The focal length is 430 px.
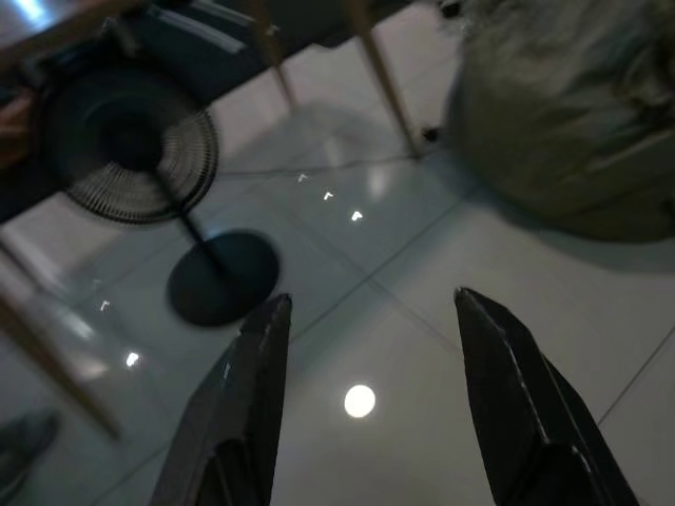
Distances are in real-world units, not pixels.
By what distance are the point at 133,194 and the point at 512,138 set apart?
782 mm

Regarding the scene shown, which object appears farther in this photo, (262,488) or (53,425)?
(53,425)

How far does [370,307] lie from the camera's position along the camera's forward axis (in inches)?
37.89

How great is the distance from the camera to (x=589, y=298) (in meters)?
0.878

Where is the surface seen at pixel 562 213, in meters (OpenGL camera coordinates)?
(0.460, 0.080, -0.909)

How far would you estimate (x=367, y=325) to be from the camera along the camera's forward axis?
3.068 ft

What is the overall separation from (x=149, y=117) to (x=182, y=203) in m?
0.174

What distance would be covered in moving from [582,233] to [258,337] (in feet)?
3.377

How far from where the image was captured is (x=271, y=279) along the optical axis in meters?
1.066

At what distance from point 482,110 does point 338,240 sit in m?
0.452

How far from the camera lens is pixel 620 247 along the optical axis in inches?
37.28

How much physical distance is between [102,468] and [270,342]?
995 mm

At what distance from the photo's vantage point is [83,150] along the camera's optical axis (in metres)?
0.787

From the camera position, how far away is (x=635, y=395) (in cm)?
75.3

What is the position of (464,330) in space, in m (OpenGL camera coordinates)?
(0.031, -0.020, -0.110)

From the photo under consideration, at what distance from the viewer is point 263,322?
94 millimetres

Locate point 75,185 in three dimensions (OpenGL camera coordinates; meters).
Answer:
(-0.501, 0.124, -0.808)

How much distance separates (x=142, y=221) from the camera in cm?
86.9

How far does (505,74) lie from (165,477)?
3.126 feet

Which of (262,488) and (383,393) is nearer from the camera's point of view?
(262,488)
